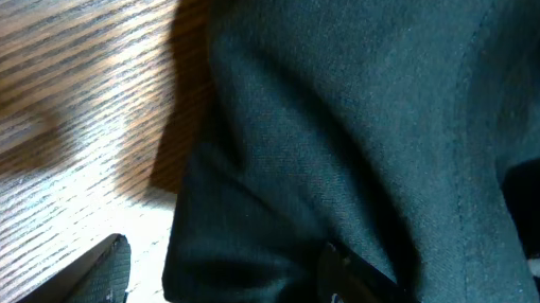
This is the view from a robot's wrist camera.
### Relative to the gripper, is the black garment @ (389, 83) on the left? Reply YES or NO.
NO.

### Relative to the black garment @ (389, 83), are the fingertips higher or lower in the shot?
Lower.

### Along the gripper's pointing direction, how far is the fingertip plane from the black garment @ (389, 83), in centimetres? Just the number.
2.7

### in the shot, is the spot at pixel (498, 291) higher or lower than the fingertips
Lower.

